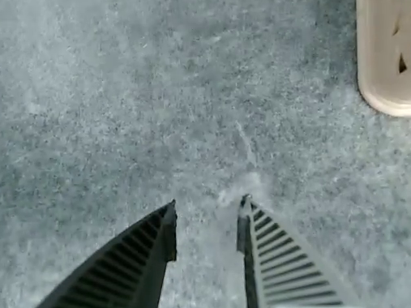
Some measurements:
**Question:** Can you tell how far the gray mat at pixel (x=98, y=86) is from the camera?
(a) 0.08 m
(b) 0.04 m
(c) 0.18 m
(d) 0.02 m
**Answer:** (c)

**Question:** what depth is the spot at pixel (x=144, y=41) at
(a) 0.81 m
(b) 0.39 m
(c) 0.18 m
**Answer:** (c)

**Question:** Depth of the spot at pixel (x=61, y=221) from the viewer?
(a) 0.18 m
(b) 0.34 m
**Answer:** (a)

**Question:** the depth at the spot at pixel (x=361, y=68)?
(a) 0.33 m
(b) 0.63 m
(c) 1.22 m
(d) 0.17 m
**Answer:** (d)

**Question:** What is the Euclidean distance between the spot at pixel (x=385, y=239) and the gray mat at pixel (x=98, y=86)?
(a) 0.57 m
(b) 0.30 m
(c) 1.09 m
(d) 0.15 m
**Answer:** (d)

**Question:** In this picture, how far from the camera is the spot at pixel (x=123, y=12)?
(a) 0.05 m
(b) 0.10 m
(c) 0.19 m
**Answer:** (c)

